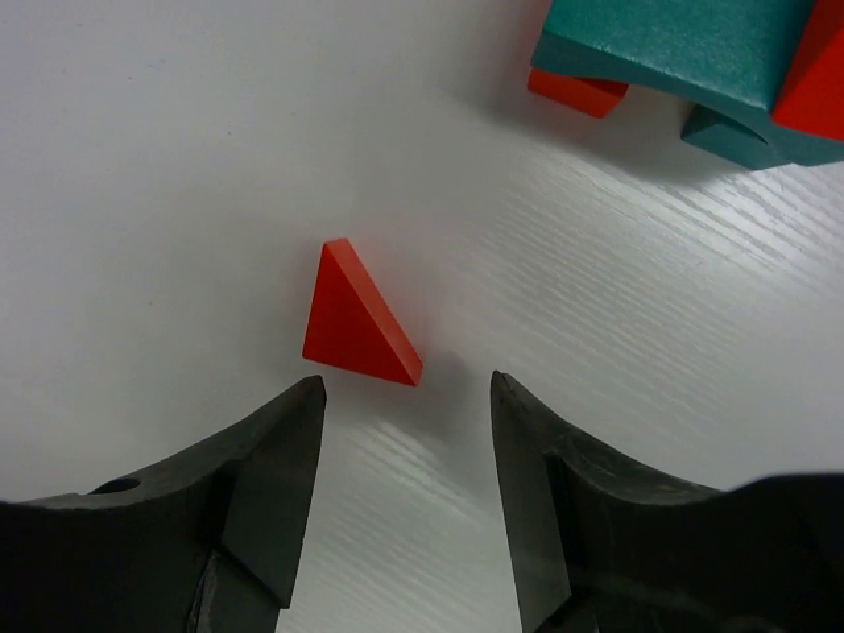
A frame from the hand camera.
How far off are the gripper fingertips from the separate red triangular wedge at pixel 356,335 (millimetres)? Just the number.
21
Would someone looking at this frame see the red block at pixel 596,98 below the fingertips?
no
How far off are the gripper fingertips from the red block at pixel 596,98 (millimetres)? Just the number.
94
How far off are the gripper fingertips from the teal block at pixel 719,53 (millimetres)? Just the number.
108
